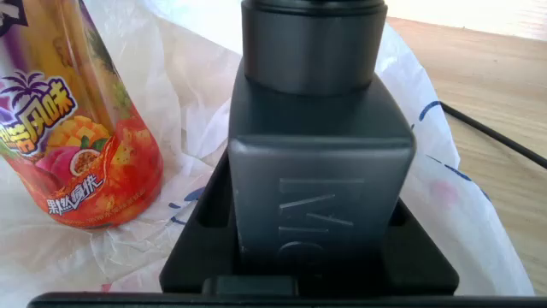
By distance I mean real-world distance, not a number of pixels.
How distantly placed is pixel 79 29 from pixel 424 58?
0.967 feet

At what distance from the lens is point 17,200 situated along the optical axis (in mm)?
155

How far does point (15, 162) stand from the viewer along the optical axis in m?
0.115

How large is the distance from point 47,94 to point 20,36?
0.82 inches

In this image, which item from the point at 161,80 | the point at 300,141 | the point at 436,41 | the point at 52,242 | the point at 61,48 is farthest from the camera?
the point at 436,41

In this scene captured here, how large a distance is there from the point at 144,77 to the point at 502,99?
0.297m

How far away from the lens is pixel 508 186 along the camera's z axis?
0.175 metres

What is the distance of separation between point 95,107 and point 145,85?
0.101 metres

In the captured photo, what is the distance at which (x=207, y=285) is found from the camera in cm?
6.0

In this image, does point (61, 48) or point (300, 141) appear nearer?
point (300, 141)

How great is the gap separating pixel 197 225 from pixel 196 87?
0.511ft

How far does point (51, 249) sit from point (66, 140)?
6.9cm

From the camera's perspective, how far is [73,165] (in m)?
0.118

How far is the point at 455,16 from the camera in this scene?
0.316 m

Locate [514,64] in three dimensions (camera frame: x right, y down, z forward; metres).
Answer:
(0.245, -0.087, 0.275)

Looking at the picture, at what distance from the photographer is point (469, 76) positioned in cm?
26.2

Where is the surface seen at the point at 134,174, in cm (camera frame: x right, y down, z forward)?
(-6.9, 1.1, 14.2)

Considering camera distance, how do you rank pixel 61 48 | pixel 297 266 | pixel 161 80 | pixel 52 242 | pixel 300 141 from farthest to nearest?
pixel 161 80
pixel 52 242
pixel 61 48
pixel 297 266
pixel 300 141

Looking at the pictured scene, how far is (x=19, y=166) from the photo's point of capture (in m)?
0.115

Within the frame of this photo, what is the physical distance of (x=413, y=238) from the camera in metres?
0.075

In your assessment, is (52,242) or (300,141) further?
(52,242)

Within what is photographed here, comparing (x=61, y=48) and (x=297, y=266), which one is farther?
(x=61, y=48)

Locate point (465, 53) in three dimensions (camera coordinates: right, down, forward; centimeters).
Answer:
(20.5, -10.3, 28.9)
